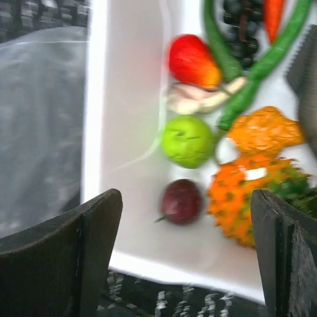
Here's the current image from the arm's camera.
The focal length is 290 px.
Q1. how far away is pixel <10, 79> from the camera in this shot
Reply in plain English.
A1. Depth: 61.2 cm.

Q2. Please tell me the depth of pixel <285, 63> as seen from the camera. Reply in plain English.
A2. Approximately 32.2 cm.

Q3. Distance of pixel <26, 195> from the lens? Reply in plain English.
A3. The depth is 58.6 cm.

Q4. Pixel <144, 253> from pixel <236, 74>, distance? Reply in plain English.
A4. 22.6 cm or so.

